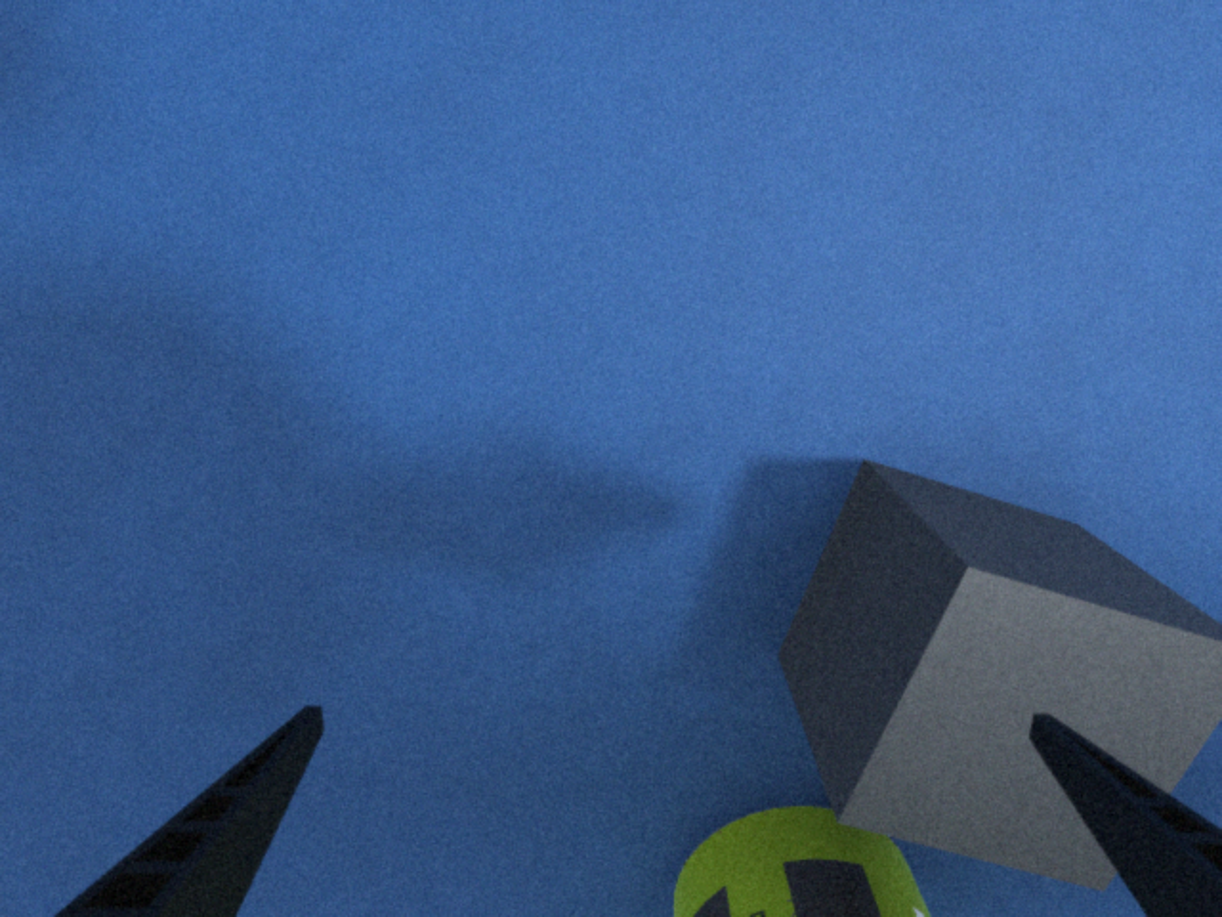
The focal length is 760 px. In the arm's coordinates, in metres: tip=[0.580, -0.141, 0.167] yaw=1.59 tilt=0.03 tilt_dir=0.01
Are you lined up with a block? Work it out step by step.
Block: pixel (969, 663)
Where the gripper would land: (650, 499)
Error right in the image ≈ 0.058 m
Error up in the image ≈ -0.008 m
Image right, in the arm's axes = (cos(yaw), sin(yaw)) = (cos(1.59), sin(1.59)) = (-0.019, 1.000)
Image up, in the arm's axes = (-sin(yaw), cos(yaw)) = (-1.000, -0.019)
Move = error right * image right + error up * image up = 0.058 * (-0.019, 1.000) + (-0.008) * (-1.000, -0.019) = (0.007, 0.058) m
Target = tip + move = (0.580, -0.141) + (0.007, 0.058) = (0.587, -0.083) m
Length of the move = sqrt(0.007^2 + 0.058^2) = 0.058 m
Lined up (within 0.02 m)? 0.058 >= 0.02, so no
